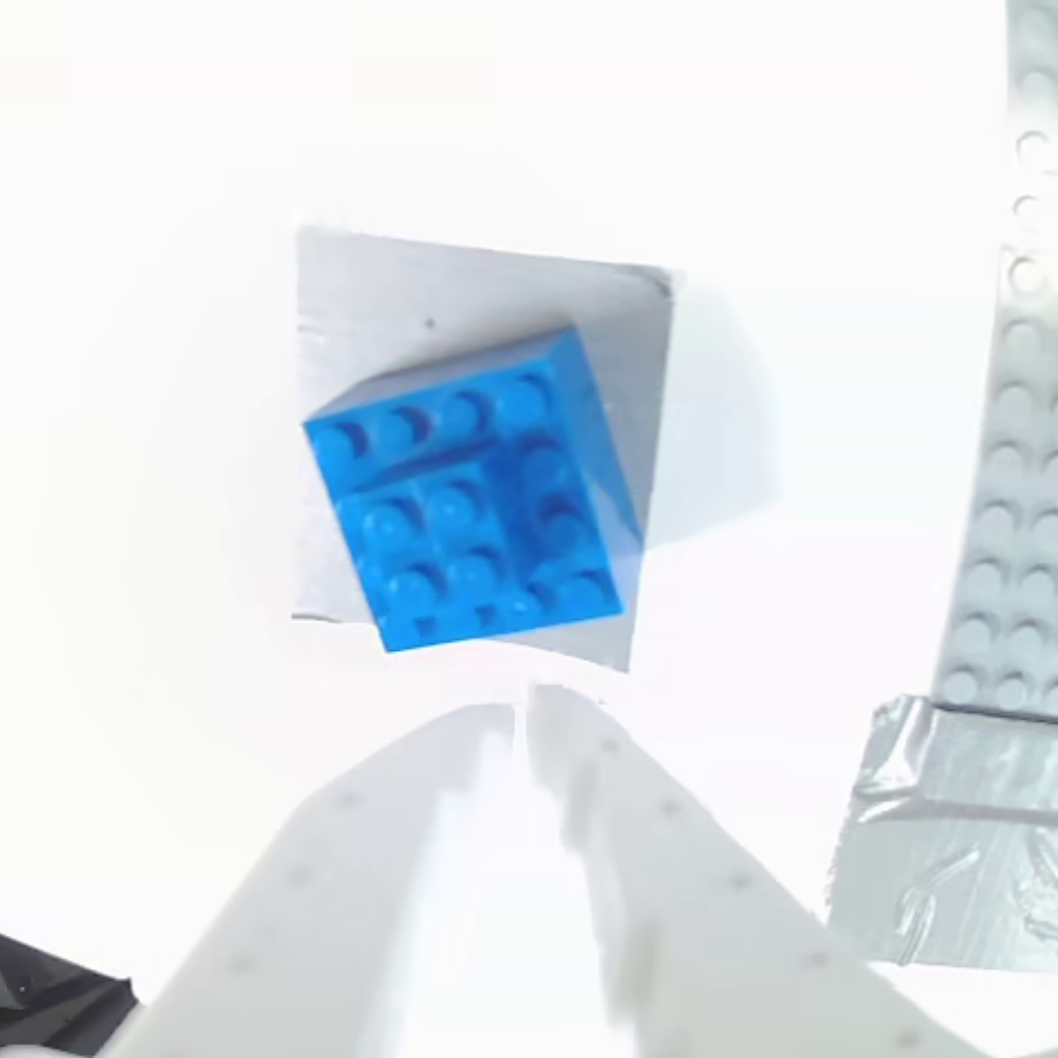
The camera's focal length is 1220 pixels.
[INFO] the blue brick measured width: 4 cm.
